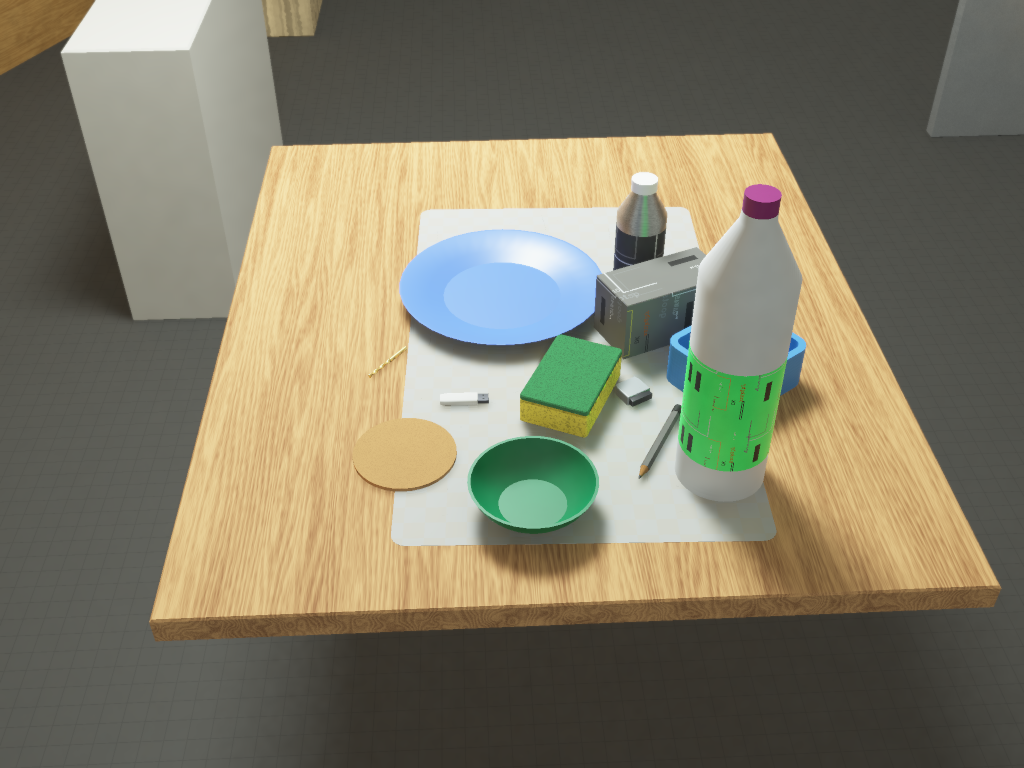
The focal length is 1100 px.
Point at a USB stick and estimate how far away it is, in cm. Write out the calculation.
Pixel: (463, 399)
Edge pixels: (440, 399), (488, 398)
Span in the image = √((488 - 440)² + (399 - 398)²) = 48 px
Physical span ≈ 5.1 cm
Depth = focal length × physical span / span in the image = 1100 × 5.1 / 48 = 116.9 cm
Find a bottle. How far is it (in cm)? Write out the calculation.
Pixel: (738, 353)
Edge pixels: (690, 336), (788, 348)
Span in the image = √((788 - 690)² + (348 - 336)²) = 99 px
Physical span ≈ 8.5 cm
Depth = focal length × physical span / span in the image = 1100 × 8.5 / 99 = 94.4 cm
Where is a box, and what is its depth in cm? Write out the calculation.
Pixel: (647, 302)
Edge pixels: (642, 263), (665, 345)
Span in the image = √((665 - 642)² + (345 - 263)²) = 85 px
Physical span ≈ 9.6 cm
Depth = focal length × physical span / span in the image = 1100 × 9.6 / 85 = 124.2 cm
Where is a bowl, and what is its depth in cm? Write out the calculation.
Pixel: (533, 484)
Edge pixels: (467, 485), (598, 485)
Span in the image = 598 - 467 = 131 px
Physical span ≈ 12.3 cm
Depth = focal length × physical span / span in the image = 1100 × 12.3 / 131 = 103.3 cm
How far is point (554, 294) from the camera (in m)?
1.326
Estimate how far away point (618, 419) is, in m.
1.155
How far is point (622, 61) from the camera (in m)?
3.703
